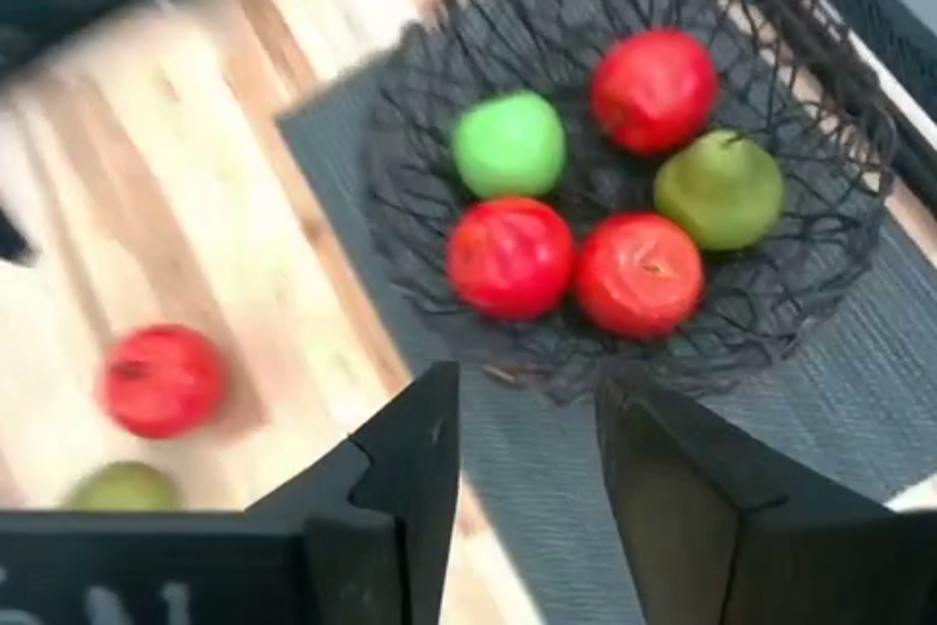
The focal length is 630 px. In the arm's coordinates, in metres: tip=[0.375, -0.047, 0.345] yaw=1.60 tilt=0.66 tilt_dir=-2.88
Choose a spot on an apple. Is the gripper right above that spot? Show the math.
Apple: pixel (511, 131)
Spot straight below the gripper: (572, 443)
Error right in the image ≈ -0.030 m
Error up in the image ≈ 0.197 m
Image right, in the arm's axes = (cos(yaw), sin(yaw)) = (cos(1.60), sin(1.60)) = (-0.029, 1.000)
Image up, in the arm's axes = (-sin(yaw), cos(yaw)) = (-1.000, -0.029)
Move = error right · image right + error up · image up = -0.030 · (-0.029, 1.000) + 0.197 · (-1.000, -0.029) = (-0.196, -0.036) m
Goal = tip + move = (0.375, -0.047) + (-0.196, -0.036) = (0.179, -0.083) m
Length of the move = √((-0.196)² + (-0.036)²) = 0.199 m
Lined up (within 0.02 m)? 0.199 ≥ 0.02, so no
